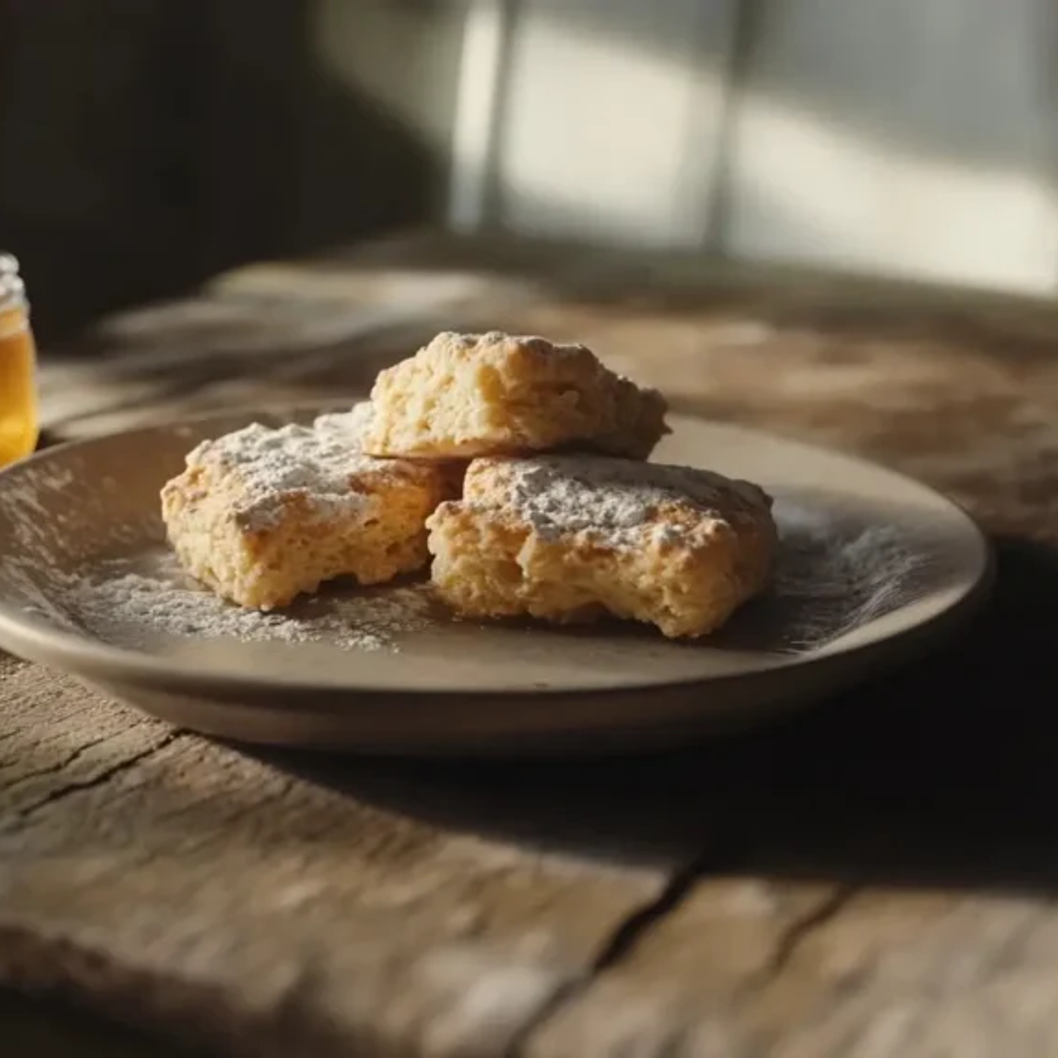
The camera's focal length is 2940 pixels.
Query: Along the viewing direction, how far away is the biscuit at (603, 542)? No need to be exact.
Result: 66 cm
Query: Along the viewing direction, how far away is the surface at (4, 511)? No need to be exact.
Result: 73 cm
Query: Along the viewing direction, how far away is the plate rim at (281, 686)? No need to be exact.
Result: 59 cm
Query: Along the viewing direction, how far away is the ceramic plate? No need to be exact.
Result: 66 cm
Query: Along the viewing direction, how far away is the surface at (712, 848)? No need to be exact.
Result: 60 cm
